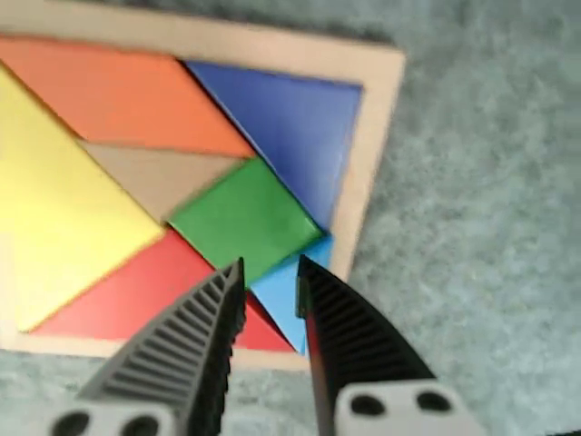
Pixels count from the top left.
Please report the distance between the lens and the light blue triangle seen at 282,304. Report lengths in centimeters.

roughly 14.1 cm

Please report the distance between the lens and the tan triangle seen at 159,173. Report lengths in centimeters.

roughly 11.7 cm

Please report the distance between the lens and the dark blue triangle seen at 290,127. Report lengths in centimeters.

roughly 11.4 cm

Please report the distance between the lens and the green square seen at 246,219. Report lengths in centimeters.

roughly 12.5 cm

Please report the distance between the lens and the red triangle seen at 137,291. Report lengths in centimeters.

roughly 13.7 cm

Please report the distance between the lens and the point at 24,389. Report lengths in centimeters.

roughly 17.1 cm

